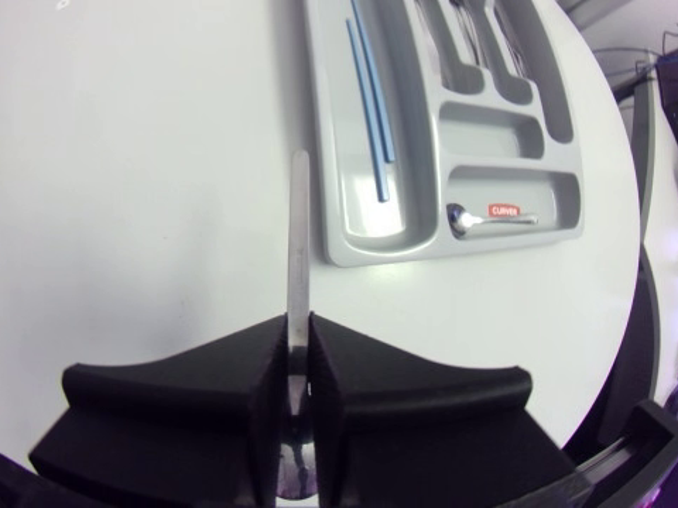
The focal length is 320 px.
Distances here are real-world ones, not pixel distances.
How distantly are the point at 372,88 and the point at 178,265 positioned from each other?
0.701ft

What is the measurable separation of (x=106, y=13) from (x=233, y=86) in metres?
0.182

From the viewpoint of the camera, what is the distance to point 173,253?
217 mm

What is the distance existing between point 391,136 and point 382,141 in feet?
0.035

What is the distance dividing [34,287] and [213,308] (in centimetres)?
17.5

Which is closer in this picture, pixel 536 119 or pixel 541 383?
pixel 536 119

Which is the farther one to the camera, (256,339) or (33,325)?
(33,325)

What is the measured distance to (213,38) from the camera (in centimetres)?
21.7

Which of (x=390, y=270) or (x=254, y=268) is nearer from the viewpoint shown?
(x=254, y=268)

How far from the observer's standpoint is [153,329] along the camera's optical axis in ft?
0.700

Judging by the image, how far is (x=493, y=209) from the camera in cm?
27.7

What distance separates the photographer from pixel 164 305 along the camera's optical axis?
215mm

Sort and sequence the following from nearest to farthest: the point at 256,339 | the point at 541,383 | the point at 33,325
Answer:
the point at 256,339, the point at 33,325, the point at 541,383

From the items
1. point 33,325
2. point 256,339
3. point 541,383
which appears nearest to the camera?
point 256,339

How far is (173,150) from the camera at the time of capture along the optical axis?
21.4cm

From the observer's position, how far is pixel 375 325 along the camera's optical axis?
0.254 metres

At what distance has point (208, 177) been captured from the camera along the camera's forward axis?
22.1 centimetres

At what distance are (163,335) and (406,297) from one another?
0.643ft

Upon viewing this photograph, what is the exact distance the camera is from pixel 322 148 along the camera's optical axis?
0.200m

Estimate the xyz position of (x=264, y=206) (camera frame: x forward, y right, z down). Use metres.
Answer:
(0.232, -0.055, -0.035)

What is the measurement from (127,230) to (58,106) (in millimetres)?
149

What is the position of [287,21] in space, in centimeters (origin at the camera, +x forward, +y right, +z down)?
(23.1, -4.1, -20.9)

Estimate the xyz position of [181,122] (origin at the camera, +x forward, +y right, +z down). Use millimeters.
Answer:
(215, -122, -104)
